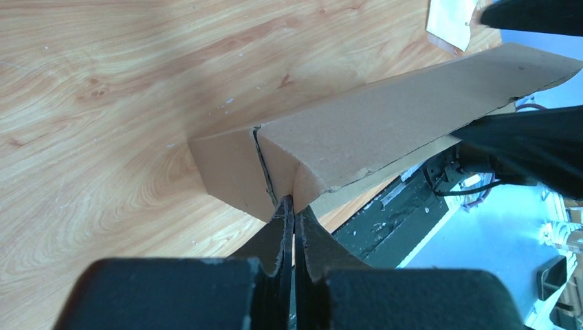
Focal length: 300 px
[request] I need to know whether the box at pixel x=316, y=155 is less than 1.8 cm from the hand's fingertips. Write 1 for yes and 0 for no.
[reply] 0
